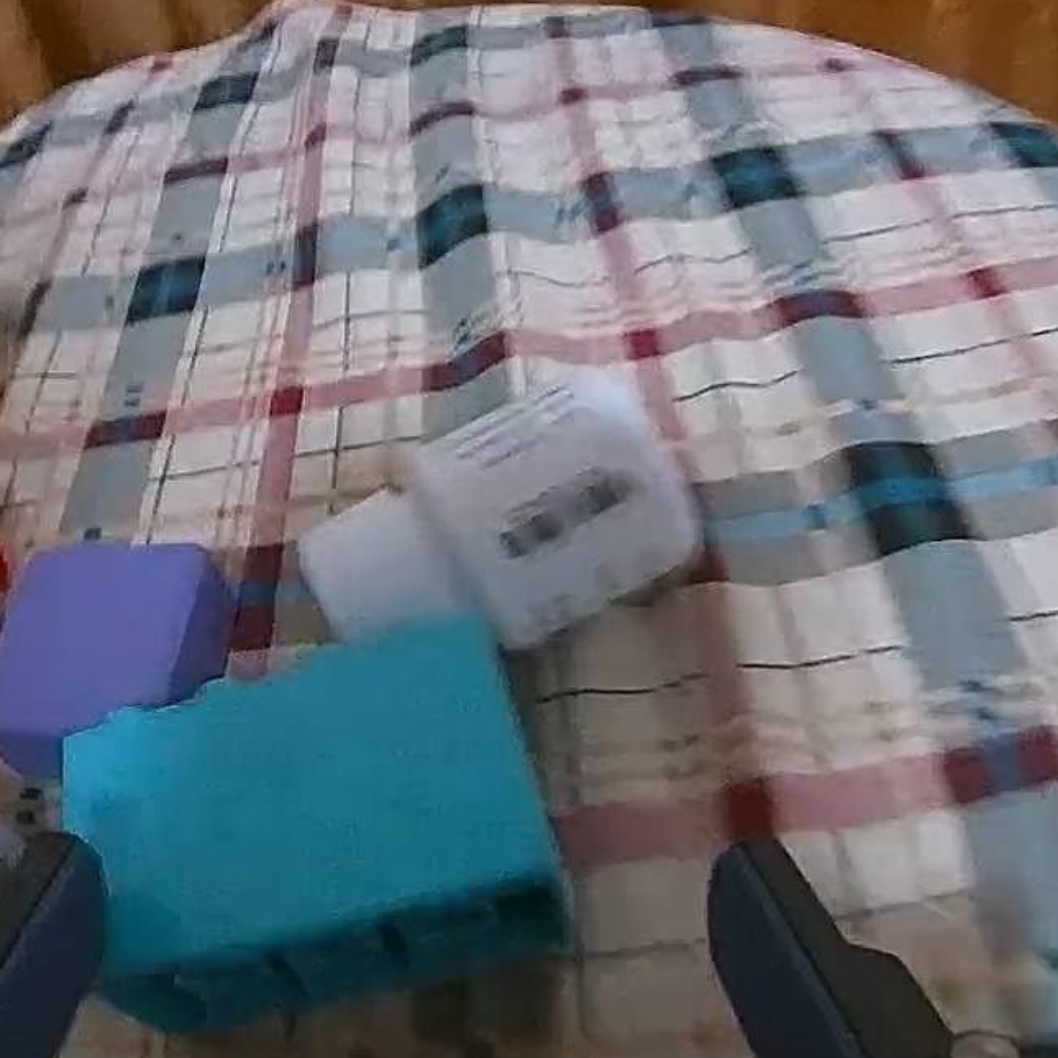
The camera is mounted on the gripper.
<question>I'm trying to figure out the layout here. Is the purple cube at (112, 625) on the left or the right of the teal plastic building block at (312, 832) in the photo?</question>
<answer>left</answer>
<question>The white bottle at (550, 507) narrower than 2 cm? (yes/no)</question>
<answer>no</answer>
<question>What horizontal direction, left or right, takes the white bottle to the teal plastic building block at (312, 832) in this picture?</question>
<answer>left</answer>
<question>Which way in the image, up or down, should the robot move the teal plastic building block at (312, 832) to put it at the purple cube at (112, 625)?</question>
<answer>up</answer>
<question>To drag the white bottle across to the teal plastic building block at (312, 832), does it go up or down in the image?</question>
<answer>down</answer>
